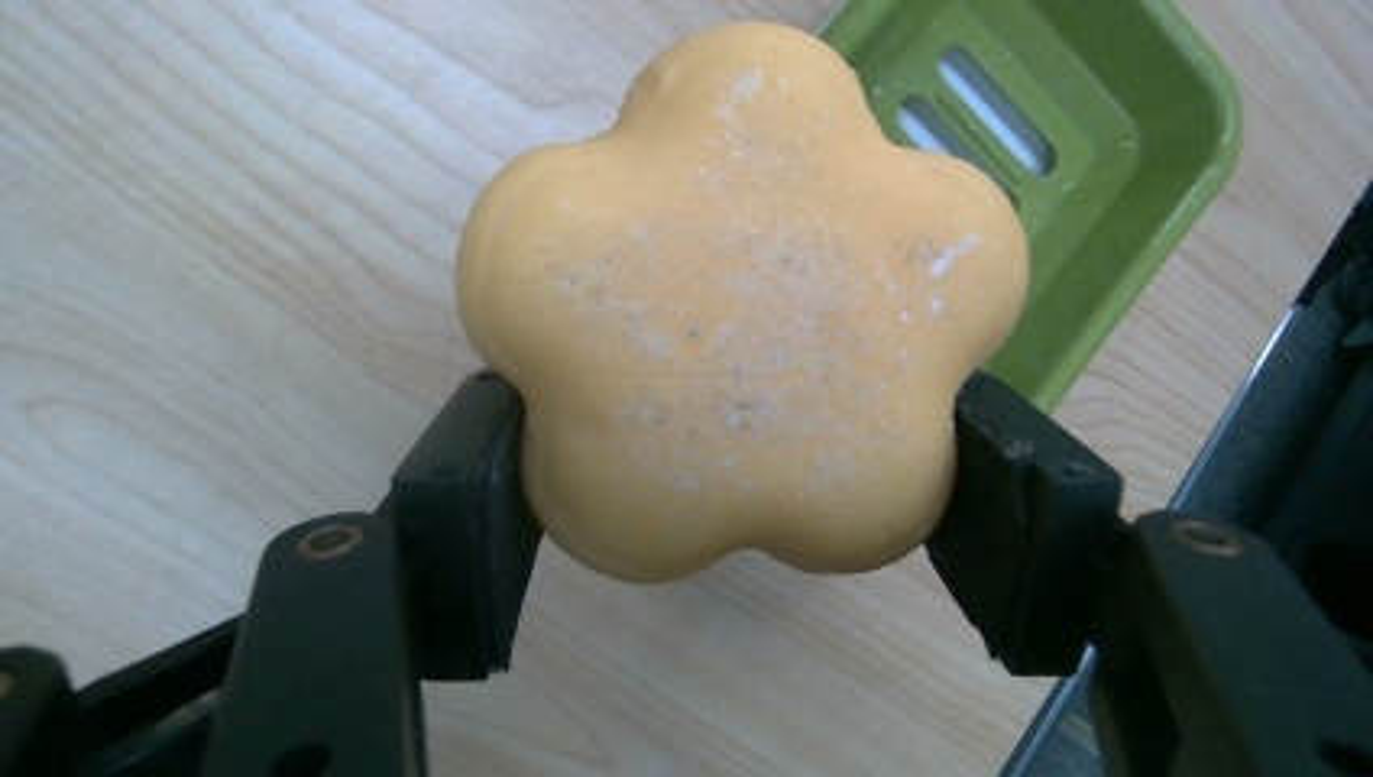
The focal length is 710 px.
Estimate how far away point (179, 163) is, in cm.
15.2
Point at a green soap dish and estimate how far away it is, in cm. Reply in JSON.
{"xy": [1070, 89], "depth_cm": 18.4}
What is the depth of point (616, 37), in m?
0.17
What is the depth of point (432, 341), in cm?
16.4
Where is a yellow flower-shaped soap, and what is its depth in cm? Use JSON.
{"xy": [739, 270], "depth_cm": 7.4}
